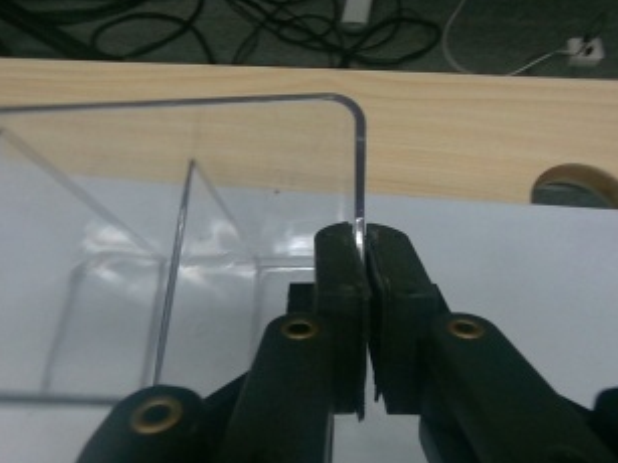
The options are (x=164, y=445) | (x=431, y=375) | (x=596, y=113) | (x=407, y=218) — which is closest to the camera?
(x=164, y=445)

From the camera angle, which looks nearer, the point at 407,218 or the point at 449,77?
the point at 407,218

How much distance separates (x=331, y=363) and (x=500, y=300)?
127mm

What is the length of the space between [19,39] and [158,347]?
145.3cm

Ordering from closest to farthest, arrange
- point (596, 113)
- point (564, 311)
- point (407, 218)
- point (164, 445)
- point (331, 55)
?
point (164, 445) → point (564, 311) → point (407, 218) → point (596, 113) → point (331, 55)

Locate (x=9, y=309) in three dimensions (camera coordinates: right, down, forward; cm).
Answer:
(-13.1, 3.4, 19.3)

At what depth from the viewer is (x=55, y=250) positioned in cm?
20.1

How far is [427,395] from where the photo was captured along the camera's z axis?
7.3 centimetres

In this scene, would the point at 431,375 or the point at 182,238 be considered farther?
the point at 182,238

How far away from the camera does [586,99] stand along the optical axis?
0.764 feet

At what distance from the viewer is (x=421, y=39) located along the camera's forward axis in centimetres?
114.1

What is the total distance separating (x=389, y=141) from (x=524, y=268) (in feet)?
0.325

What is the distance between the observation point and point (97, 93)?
285 millimetres

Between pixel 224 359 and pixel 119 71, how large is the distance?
0.218 m

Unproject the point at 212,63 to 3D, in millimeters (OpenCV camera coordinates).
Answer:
(-258, -452, 1183)

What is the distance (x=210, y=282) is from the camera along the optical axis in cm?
18.9

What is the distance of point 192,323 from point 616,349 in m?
0.164

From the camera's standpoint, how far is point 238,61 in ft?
3.851

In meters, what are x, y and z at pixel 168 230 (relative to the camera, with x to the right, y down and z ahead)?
(-0.063, 0.000, 0.199)

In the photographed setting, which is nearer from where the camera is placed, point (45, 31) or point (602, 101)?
point (602, 101)

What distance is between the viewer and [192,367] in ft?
0.568

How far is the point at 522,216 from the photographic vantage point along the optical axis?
185 millimetres

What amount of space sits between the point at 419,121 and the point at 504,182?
0.185 ft
